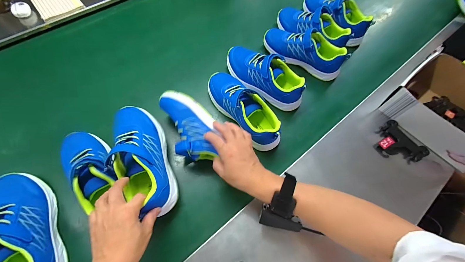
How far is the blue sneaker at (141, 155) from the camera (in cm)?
40.0
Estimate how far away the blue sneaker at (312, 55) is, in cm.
57.2
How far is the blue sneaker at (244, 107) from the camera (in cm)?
48.0
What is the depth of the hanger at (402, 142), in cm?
47.4
